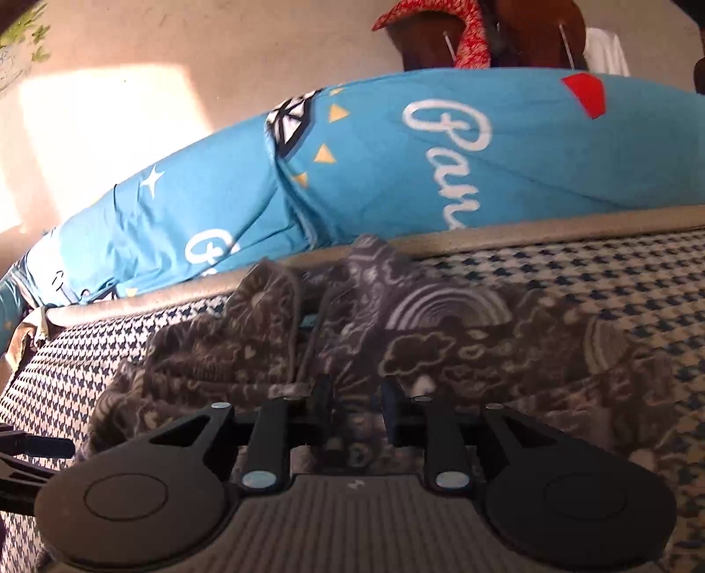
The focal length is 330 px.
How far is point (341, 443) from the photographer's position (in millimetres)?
165

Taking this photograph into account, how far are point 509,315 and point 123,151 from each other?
0.97 m

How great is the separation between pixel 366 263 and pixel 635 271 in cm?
23.6

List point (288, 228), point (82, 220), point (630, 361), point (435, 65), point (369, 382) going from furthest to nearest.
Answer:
point (435, 65), point (82, 220), point (288, 228), point (369, 382), point (630, 361)

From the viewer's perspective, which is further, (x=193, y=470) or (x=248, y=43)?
(x=248, y=43)

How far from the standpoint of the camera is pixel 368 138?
0.943ft

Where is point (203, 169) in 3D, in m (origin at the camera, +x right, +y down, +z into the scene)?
(-0.174, -0.156, 0.326)

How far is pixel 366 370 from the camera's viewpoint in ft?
0.67

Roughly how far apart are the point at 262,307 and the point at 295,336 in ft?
0.12

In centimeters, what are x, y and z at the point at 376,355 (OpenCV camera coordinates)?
(1.4, 3.2, 20.8)

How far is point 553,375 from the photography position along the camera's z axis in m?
0.16

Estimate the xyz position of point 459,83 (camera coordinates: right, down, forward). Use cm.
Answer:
(10.2, -21.6, 25.5)

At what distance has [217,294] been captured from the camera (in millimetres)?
342

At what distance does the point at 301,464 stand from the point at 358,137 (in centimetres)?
28.1

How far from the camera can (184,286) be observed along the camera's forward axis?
0.37 metres

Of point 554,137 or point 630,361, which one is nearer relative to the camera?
point 630,361

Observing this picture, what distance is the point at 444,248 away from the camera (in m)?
0.29

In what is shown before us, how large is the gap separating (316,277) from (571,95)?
0.32 meters

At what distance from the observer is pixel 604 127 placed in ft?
0.76

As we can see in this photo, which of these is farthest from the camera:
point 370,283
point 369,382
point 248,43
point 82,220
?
point 248,43

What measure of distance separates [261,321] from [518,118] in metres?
0.30

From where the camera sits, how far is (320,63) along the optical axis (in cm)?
96.5
